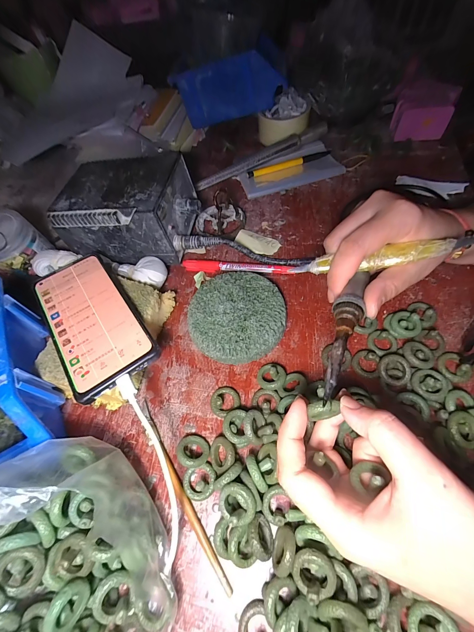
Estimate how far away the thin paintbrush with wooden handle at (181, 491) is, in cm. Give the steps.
Edge pixels: (143, 407), (231, 597)
Actual size parallel to the image plane: about 17.2 cm
Apparent size = sqrt((231 - 143)^2 + (597 - 407)^2) = 209 px
Focal length: about 270 px
Depth = focal length * actual size / apparent size = 270 * 17.2 / 209 = 22.2 cm
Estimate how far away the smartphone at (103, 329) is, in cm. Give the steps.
Edge pixels: (50, 274), (114, 386)
Actual size parallel to the image plane: about 12.3 cm
Apparent size = sqrt((114 - 50)^2 + (386 - 274)^2) = 129 px
Depth = focal length * actual size / apparent size = 270 * 12.3 / 129 = 25.7 cm
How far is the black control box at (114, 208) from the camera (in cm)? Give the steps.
Edge pixels: (48, 209), (200, 208)
Actual size parallel to the image plane: about 19.0 cm
Apparent size = sqrt((200 - 48)^2 + (209 - 208)^2) = 152 px
Depth = focal length * actual size / apparent size = 270 * 19.0 / 152 = 33.8 cm
